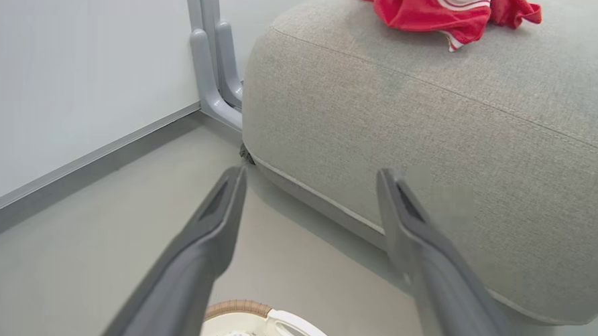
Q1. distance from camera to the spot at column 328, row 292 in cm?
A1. approx. 53.3 centimetres

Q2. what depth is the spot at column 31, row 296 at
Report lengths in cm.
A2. approx. 49.2 centimetres

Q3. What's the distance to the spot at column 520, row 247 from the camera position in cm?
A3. approx. 35.2 centimetres

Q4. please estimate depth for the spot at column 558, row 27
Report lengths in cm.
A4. approx. 44.2 centimetres

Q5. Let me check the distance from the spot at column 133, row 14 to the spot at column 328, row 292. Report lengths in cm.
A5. approx. 60.4 centimetres

